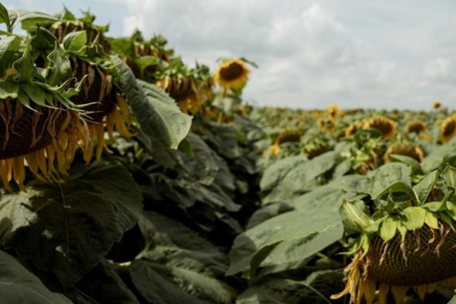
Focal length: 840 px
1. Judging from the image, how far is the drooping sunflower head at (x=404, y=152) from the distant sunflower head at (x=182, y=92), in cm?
99.2 centimetres.
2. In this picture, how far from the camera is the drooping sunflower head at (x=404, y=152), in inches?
142.1 inches.
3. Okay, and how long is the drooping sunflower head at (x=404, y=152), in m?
0.161 metres.
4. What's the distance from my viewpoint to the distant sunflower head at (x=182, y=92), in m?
3.337 metres.
